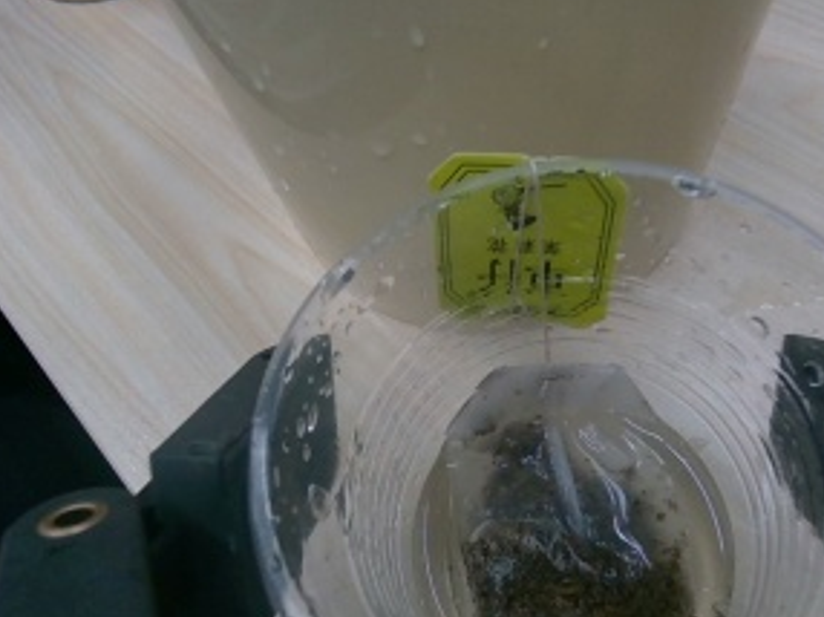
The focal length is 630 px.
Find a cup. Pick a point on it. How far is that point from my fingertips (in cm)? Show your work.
Where the fingertips would meet: at (546, 376), depth ≈ 11.2 cm
Cup: at (378, 76), depth ≈ 11.0 cm
Forward = object depth - fingertip depth = 11.0 - 11.2 = -0.2 cm
Right of the fingertips ≈ -3.0 cm
Down from the fingertips ≈ -5.3 cm
Distance = sqrt(forward^2 + right^2 + down^2) = sqrt((-0.2)^2 + (-3.0)^2 + (-5.3)^2) = 6.1 cm
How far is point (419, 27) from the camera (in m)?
0.101
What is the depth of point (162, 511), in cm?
6.7
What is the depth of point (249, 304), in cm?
19.1
